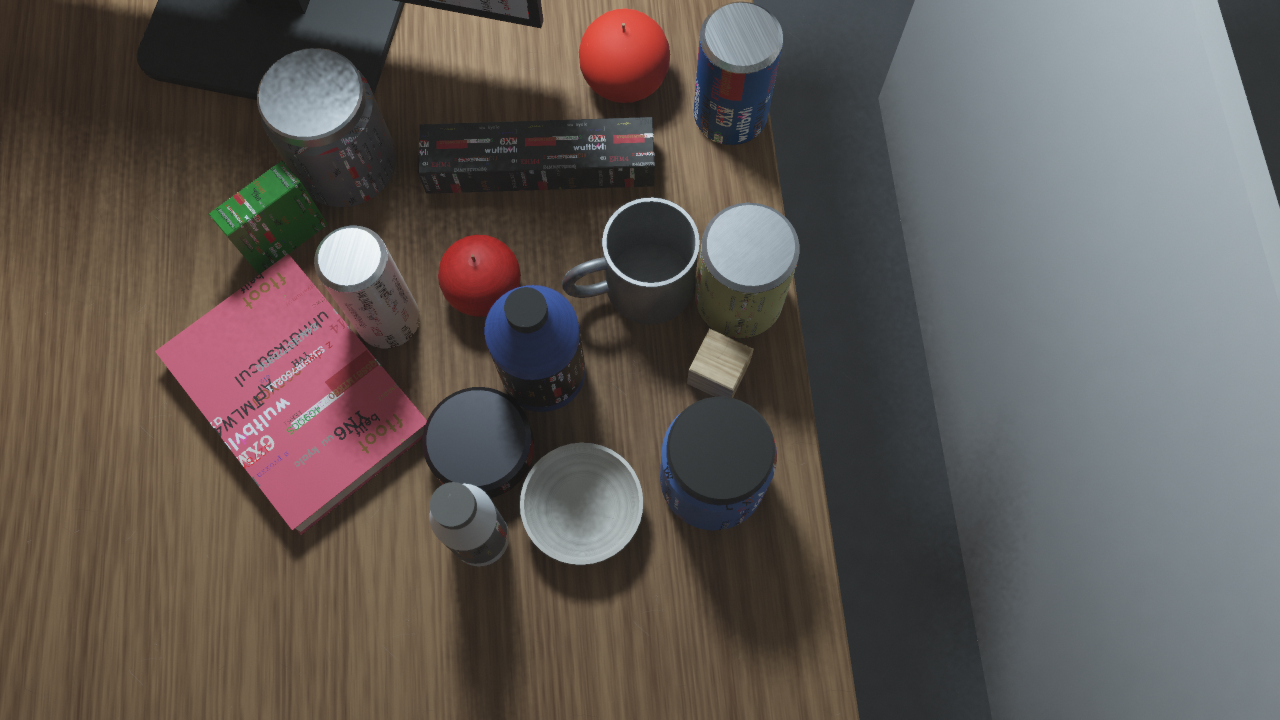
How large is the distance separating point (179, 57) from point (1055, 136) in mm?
843

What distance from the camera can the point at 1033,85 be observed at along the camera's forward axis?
117.3cm

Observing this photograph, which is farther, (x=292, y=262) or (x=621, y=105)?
(x=621, y=105)

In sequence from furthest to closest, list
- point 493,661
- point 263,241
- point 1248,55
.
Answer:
point 1248,55, point 263,241, point 493,661

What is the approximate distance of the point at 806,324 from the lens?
66.13 inches

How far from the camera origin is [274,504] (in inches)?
34.09

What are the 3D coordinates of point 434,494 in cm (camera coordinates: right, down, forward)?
(-13.8, 9.0, 75.3)

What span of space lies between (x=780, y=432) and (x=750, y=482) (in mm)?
128

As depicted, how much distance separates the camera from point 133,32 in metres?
1.027

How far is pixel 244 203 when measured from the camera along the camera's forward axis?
34.78 inches

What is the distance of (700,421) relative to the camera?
0.802m

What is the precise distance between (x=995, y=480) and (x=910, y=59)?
618 mm

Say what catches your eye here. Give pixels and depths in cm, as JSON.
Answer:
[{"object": "block", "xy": [719, 365], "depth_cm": 88.4}, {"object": "box", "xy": [269, 217], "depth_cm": 89.6}]

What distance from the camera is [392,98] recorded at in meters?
1.005

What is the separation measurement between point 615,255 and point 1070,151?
0.483 m

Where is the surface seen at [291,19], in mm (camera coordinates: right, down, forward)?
(-317, -310, 1019)

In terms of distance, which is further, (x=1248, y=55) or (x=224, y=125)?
(x=1248, y=55)

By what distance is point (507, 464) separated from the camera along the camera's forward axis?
86.4 centimetres
